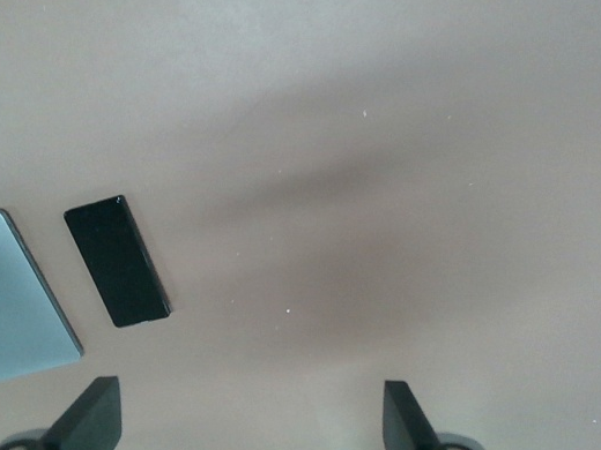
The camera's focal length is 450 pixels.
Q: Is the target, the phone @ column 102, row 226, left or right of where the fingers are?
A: left
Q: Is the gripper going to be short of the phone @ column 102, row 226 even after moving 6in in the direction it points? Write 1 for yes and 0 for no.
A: 1
